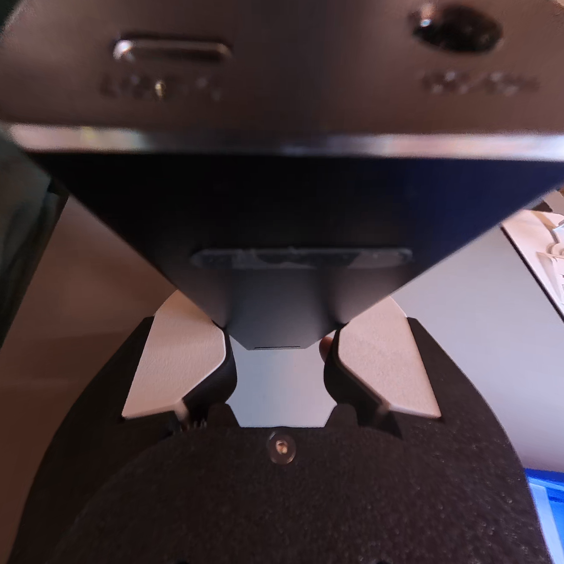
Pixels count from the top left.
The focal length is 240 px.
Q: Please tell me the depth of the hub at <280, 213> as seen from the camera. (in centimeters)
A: 3.2
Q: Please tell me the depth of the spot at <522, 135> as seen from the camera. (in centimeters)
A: 2.3
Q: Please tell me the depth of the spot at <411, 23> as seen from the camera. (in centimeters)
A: 2.7
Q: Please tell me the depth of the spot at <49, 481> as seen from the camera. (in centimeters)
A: 4.8
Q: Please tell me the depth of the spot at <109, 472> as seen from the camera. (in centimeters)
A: 4.9
